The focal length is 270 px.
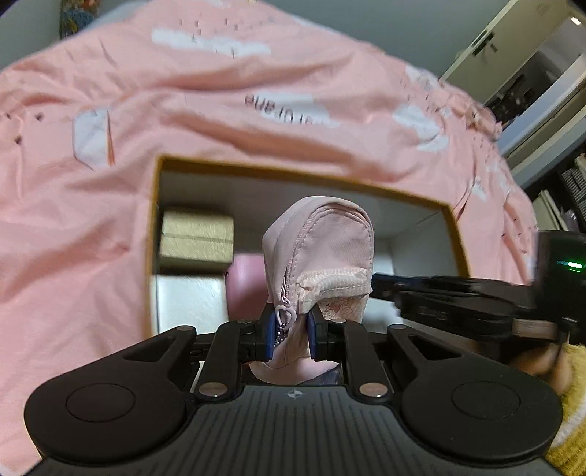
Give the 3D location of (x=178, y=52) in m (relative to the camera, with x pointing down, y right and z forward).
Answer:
(-0.285, -0.171, 0.305)

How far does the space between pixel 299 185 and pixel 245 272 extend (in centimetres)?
9.4

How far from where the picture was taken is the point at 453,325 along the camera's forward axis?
0.485 ft

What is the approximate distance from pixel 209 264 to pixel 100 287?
0.091m

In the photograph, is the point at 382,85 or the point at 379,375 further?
the point at 382,85

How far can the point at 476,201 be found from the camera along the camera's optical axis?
533mm

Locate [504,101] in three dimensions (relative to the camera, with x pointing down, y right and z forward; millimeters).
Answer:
(-2328, 3434, 2995)

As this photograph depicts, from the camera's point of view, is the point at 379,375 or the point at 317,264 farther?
the point at 317,264

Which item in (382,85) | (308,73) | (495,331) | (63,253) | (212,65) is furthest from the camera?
(382,85)

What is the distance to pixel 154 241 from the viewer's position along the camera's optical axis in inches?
5.59

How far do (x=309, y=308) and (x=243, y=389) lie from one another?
0.257 ft

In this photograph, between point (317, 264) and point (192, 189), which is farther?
point (192, 189)

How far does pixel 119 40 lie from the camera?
25.1 cm

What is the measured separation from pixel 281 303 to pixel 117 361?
8.5cm

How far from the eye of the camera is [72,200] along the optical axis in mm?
175

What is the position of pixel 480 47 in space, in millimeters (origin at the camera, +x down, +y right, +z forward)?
(-1365, 1292, 1176)

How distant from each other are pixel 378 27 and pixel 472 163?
136.3 centimetres

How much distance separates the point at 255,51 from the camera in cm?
39.2

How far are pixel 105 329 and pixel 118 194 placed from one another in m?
0.125

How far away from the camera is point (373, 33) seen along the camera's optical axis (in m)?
1.387

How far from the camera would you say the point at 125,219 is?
213 mm

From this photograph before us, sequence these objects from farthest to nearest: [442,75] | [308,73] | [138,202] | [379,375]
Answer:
[442,75]
[308,73]
[138,202]
[379,375]

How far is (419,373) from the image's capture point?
62 mm
